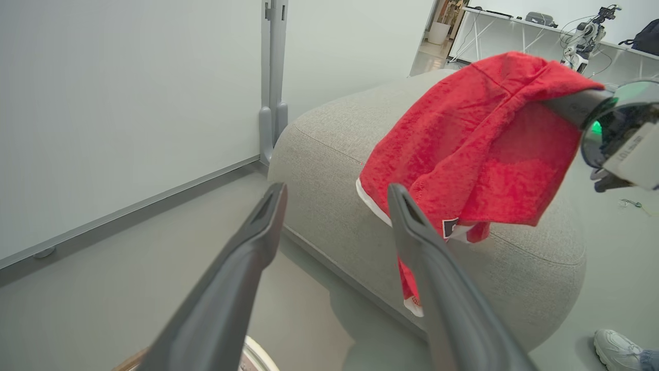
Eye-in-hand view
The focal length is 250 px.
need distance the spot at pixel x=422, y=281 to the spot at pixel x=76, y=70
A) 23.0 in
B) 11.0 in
A) 23.0 in
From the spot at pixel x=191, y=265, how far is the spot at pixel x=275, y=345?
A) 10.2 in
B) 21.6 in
A) 10.2 in
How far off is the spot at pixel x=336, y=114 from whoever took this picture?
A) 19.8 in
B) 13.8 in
A) 19.8 in
